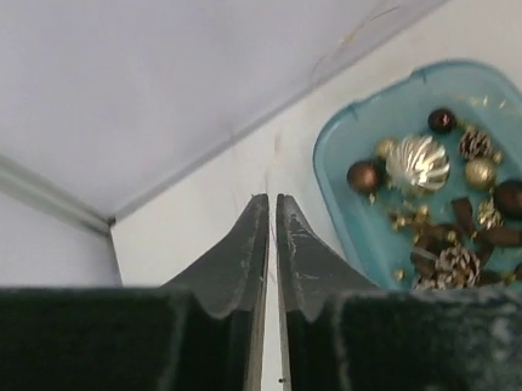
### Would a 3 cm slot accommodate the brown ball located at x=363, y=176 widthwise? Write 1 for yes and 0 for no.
0

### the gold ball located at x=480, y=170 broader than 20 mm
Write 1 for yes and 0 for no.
1

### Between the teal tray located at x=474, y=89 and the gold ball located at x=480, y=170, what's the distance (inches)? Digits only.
4.1

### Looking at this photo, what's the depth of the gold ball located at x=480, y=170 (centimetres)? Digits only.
55.5

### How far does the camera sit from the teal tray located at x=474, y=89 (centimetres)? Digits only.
58.5

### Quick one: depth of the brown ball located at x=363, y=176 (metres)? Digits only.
0.605

